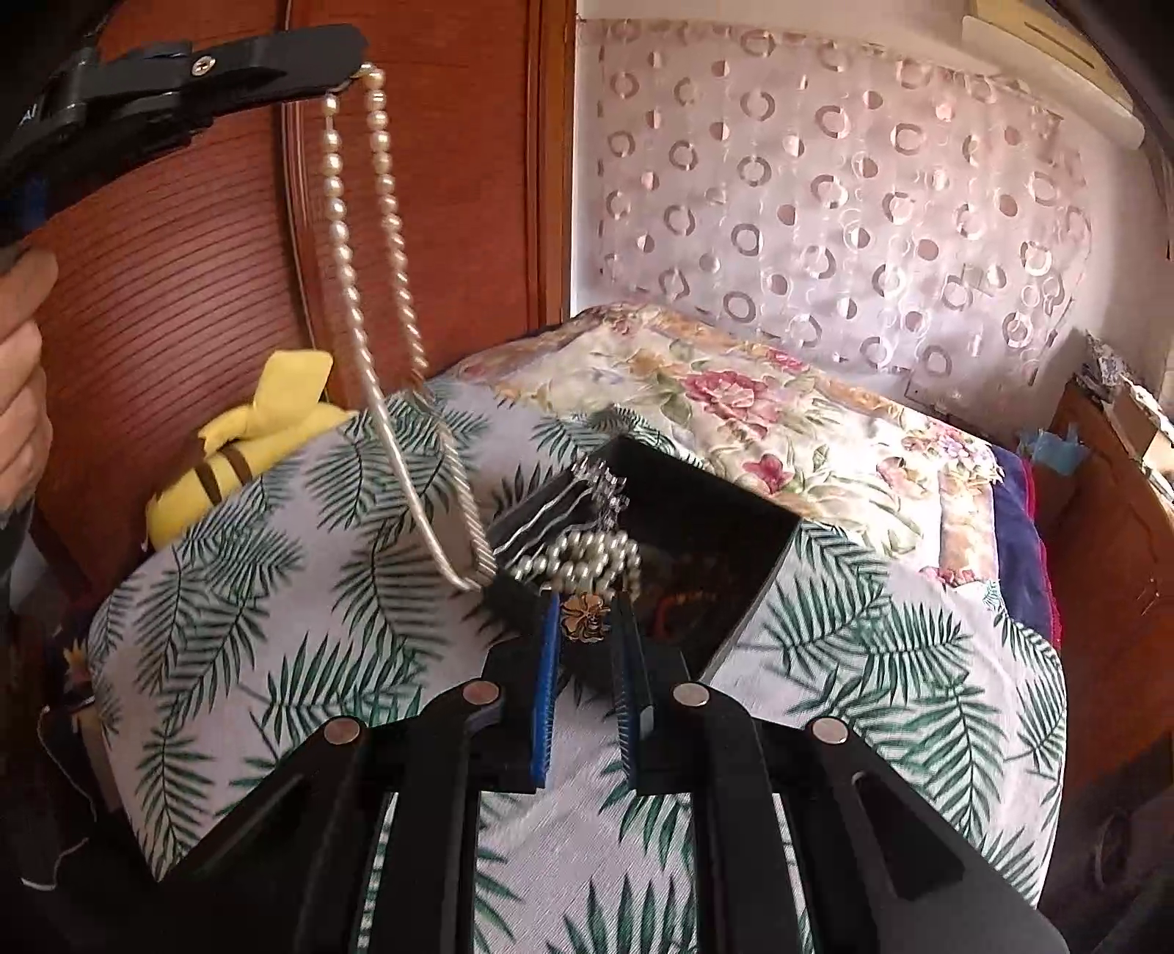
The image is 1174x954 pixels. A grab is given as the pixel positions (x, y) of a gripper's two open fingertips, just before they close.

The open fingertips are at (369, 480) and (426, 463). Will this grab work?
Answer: Yes

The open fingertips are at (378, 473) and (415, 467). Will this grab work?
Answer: Yes

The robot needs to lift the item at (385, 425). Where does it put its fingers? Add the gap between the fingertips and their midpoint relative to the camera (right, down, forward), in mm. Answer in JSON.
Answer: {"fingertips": [[379, 481], [418, 465]], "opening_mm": 32, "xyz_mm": [-137, -16, 313]}

